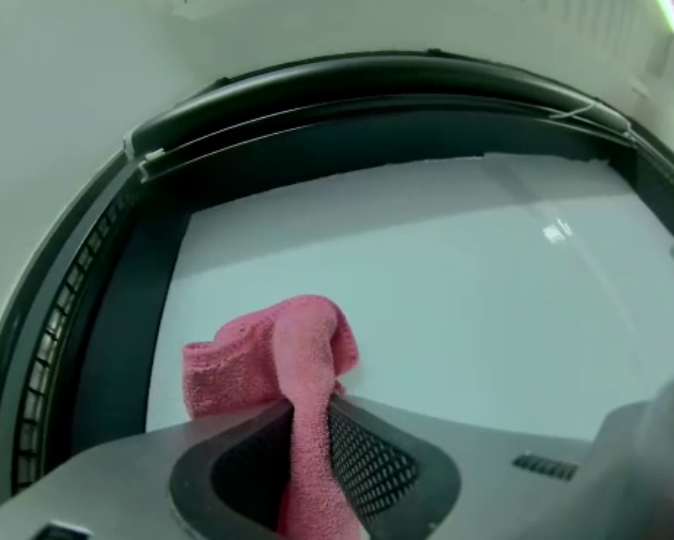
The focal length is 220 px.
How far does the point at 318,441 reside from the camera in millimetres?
84

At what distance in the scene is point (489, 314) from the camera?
13.6cm

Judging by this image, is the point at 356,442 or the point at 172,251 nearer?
the point at 356,442

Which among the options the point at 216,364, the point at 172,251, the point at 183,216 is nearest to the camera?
the point at 216,364

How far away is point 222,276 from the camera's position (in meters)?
0.166

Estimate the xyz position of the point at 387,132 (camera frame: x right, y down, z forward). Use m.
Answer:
(0.054, -0.142, 0.211)

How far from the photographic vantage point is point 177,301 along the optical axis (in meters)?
0.153

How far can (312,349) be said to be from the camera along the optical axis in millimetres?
101

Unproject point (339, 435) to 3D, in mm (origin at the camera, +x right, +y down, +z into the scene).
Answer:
(3, 72, 81)

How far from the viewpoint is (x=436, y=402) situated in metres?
0.106

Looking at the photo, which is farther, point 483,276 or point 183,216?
point 183,216

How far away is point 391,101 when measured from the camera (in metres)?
0.176

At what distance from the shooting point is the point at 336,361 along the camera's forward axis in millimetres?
117

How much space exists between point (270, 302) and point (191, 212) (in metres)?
0.170

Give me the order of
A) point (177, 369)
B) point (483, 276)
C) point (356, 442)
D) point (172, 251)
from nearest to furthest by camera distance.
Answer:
point (356, 442) → point (177, 369) → point (483, 276) → point (172, 251)

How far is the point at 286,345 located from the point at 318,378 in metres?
0.023

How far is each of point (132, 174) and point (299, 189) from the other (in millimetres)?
161

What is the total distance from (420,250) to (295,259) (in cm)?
9.9

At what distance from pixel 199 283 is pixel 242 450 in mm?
147

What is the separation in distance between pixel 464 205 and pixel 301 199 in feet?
0.529

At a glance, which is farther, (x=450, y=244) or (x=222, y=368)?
(x=450, y=244)

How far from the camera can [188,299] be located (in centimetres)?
15.3

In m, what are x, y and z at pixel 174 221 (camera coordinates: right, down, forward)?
(-0.165, -0.054, 0.189)
